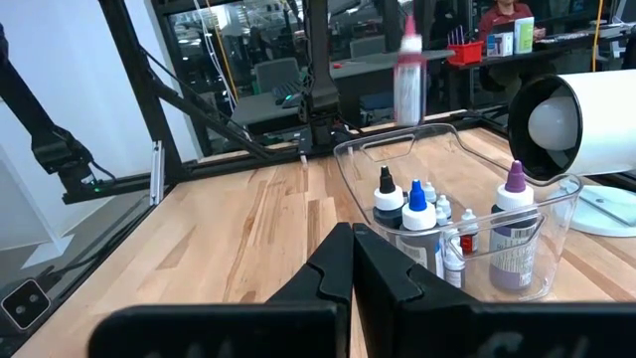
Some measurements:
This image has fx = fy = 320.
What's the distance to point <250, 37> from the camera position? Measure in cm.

I'd estimate 333.4 centimeters.

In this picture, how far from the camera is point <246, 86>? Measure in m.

The camera is 3.491 meters from point <246, 86>.

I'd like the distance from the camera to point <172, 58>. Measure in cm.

Somewhere near 331.2 centimeters.

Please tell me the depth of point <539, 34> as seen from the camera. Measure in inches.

Approximately 107.5 inches.

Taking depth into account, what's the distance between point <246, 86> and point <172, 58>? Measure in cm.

79.2 centimeters or so.

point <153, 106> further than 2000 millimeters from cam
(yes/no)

no

